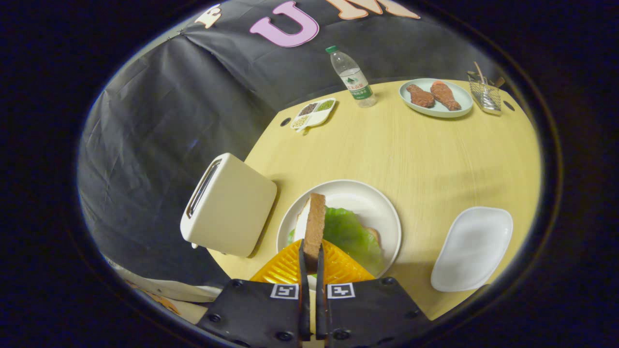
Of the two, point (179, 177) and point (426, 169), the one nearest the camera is point (426, 169).
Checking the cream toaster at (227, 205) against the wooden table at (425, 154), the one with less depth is the wooden table.
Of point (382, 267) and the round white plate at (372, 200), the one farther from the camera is the round white plate at (372, 200).
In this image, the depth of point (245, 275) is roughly 278 mm.
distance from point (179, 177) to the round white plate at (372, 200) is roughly 869 mm
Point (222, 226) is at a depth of 255 mm.
